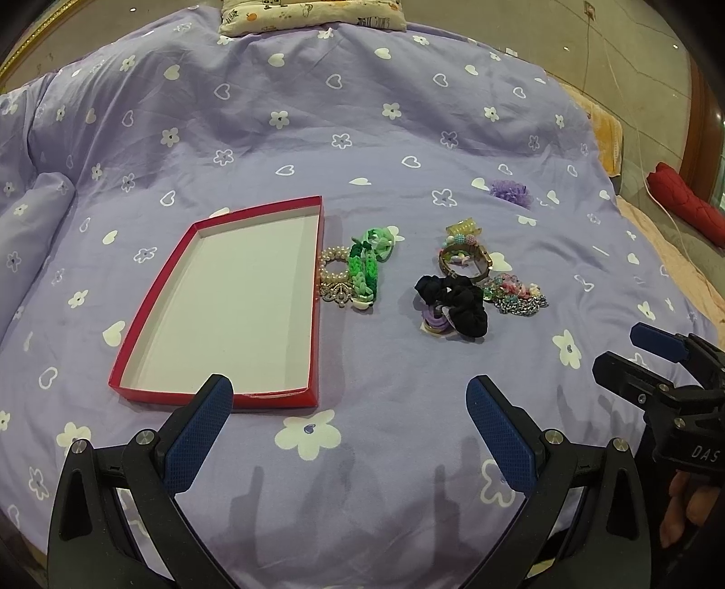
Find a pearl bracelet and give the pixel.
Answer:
(333, 269)

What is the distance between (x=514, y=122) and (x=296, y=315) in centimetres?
67.5

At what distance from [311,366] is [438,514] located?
132 mm

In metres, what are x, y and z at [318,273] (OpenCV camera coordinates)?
(-0.031, -0.024, 0.281)

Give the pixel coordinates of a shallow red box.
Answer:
[313,251]

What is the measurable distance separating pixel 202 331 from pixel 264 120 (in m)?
0.445

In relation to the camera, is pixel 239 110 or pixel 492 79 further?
pixel 492 79

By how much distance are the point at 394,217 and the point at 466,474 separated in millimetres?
326

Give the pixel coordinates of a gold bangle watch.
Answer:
[466,263]

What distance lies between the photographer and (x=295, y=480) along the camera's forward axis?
13.8cm

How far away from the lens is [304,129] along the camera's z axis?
0.498 m

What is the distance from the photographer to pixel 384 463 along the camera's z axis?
149 millimetres

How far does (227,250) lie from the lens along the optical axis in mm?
350

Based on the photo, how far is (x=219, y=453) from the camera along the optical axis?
148 mm

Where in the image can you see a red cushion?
(683, 204)

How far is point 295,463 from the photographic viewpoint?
0.146 m

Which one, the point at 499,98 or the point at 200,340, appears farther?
the point at 499,98

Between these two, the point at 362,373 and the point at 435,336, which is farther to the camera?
the point at 435,336

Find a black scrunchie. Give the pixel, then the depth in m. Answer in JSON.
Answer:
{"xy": [458, 303], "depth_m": 0.221}

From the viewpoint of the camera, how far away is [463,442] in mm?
157

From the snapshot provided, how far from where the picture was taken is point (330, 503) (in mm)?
129

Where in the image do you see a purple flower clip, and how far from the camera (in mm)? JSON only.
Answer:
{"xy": [509, 190], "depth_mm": 408}

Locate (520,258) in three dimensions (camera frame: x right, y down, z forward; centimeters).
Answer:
(22.5, -5.3, 31.7)
